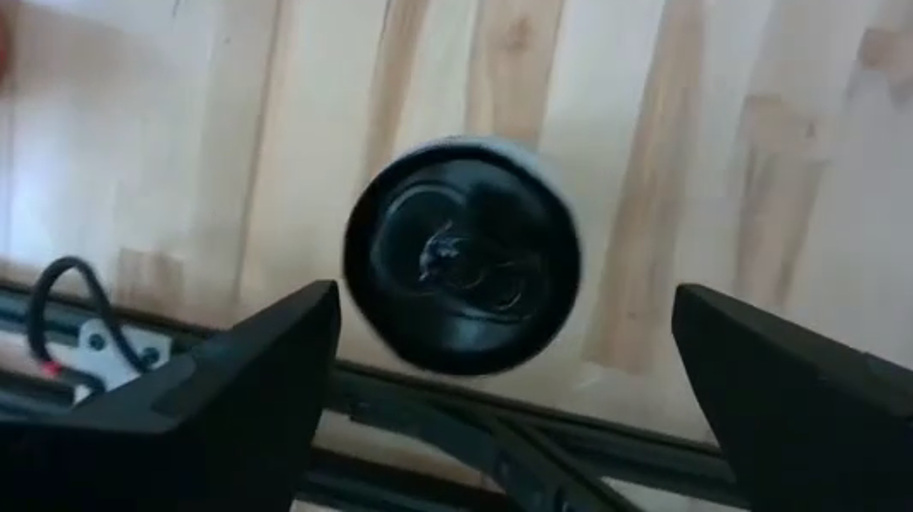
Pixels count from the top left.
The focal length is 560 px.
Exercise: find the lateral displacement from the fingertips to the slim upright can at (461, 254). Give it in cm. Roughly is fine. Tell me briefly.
Should be 1 cm to the left.
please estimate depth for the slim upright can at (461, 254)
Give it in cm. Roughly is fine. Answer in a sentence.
The slim upright can at (461, 254) sits about 11 cm away.
